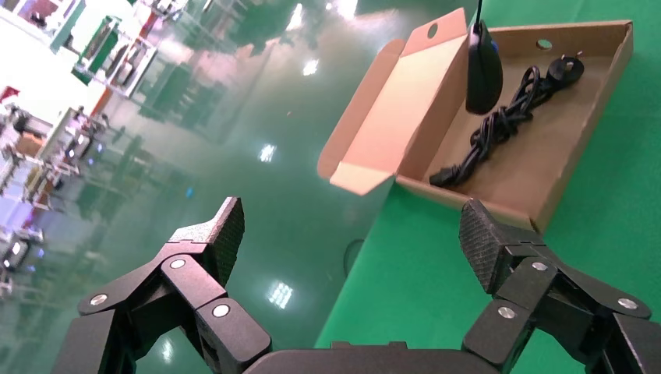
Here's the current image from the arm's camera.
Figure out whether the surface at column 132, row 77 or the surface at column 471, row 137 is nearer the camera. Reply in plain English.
The surface at column 471, row 137.
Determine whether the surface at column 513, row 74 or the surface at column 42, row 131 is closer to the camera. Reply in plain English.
The surface at column 513, row 74 is nearer.
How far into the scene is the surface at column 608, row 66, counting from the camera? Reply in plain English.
376 mm.
